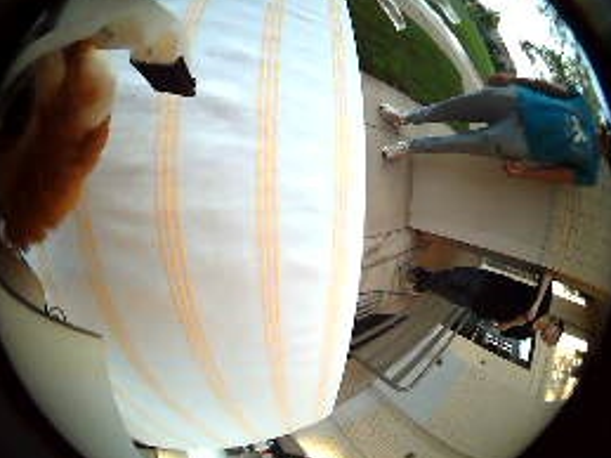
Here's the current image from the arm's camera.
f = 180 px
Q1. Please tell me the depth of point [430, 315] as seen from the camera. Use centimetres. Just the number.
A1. 53.3

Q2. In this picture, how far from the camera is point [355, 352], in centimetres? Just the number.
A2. 39.5

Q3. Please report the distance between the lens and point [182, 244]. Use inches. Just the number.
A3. 3.9

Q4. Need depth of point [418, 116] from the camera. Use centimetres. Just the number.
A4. 99.4

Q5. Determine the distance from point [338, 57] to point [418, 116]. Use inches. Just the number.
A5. 53.0

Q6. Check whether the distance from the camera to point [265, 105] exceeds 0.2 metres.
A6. No

